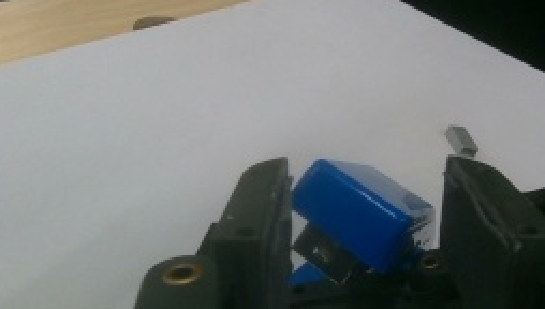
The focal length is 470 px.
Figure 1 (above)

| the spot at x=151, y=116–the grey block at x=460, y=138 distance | 19 centimetres |
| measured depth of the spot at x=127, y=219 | 20 centimetres |
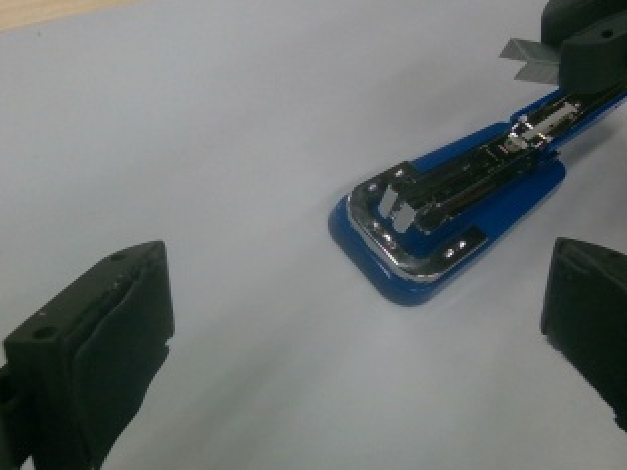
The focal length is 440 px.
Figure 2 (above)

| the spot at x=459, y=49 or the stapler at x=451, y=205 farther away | the spot at x=459, y=49 |
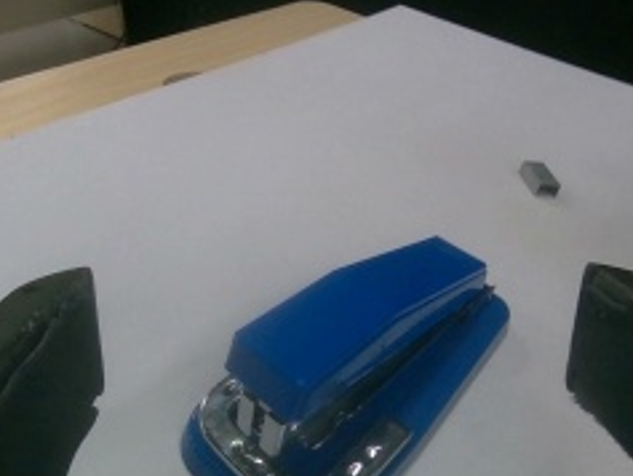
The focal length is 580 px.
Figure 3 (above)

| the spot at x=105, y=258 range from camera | 23 centimetres |
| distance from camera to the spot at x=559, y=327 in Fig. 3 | 25 centimetres |
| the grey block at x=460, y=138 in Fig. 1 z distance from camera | 30 centimetres |
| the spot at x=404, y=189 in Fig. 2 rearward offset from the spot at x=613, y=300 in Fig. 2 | 10 centimetres |
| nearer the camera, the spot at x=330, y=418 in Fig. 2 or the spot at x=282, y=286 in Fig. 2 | the spot at x=330, y=418 in Fig. 2 |
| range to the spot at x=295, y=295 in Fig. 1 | 11 centimetres |
